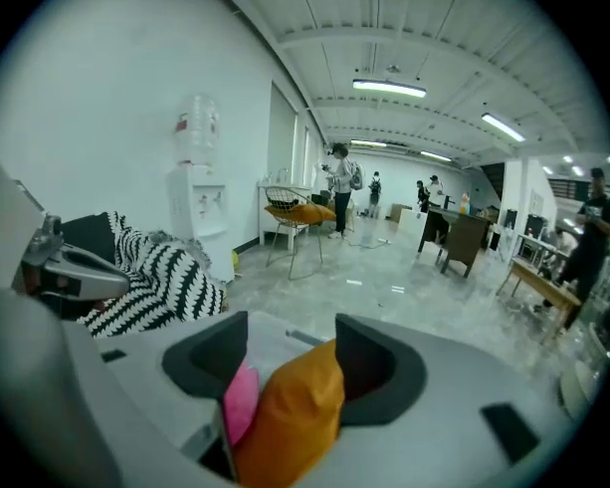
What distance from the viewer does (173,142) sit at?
602 mm

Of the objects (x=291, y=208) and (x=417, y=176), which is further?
(x=417, y=176)

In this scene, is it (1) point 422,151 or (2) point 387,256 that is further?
(1) point 422,151

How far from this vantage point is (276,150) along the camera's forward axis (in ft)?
7.082

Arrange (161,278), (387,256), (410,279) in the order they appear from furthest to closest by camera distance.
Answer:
1. (387,256)
2. (410,279)
3. (161,278)

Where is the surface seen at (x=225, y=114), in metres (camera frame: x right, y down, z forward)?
(-0.680, -1.145, 0.976)

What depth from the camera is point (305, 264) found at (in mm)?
1561

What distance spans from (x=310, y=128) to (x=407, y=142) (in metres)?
3.123

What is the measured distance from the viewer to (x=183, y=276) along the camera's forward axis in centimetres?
31.6

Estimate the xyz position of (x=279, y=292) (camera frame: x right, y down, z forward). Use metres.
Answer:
(-0.191, 0.363, 1.098)

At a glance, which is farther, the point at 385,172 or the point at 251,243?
the point at 385,172

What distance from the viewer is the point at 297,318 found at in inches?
34.80

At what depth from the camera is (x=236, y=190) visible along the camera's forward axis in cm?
137.8

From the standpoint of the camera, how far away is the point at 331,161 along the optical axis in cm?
510.8

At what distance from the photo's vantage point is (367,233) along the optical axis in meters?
3.023

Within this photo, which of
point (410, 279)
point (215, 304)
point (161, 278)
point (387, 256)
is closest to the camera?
point (161, 278)

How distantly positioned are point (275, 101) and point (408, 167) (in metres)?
4.910

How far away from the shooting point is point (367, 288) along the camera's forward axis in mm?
1239

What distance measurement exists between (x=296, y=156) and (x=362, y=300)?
3033 millimetres

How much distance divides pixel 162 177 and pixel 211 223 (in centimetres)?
40.9

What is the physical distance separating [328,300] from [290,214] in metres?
0.697

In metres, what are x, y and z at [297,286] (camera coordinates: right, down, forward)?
(-0.062, 0.339, 1.190)

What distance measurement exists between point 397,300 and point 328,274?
634 mm
